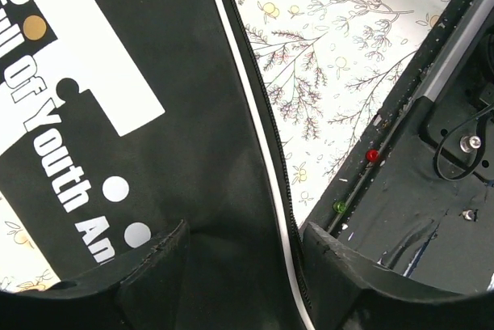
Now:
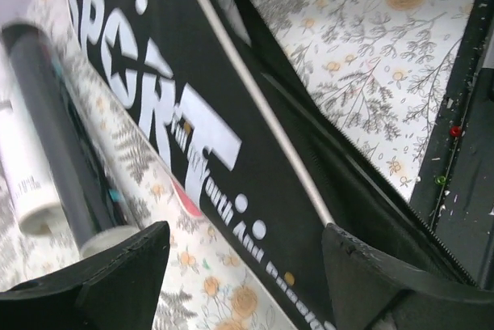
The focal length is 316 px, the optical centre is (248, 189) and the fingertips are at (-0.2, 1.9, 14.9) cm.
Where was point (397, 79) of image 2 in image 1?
[339, 66]
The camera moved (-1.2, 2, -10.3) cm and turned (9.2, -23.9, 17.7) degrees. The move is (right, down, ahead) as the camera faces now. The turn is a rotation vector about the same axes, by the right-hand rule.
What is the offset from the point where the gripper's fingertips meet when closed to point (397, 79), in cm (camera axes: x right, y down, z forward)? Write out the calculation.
In image 1: (339, 66)
Lens distortion: small
With the camera's turn undone = (339, 66) rotated by (-9.2, 23.9, -17.7) degrees = (453, 56)
Disparity in x = 453 - 397 = 56 px
Pixels from centre = 453 - 248 = 205 px
Depth = (focal length × move right - pixels from centre × move ahead) / disparity = (316 × (-1.2) - 205 × (-10.3)) / 56 = (-379.2 - (-2111.5)) / 56 = 1732.3 / 56 = 30.9 cm
Right of the camera ≈ 14.8 cm
Down from the camera ≈ -10.8 cm
Offset = (right, down, depth) - fingertips = (14.8, -10.8, 30.9) - (-0.2, 1.9, 14.9) = (15.0, -12.7, 16.0) cm
Between the fingers? no
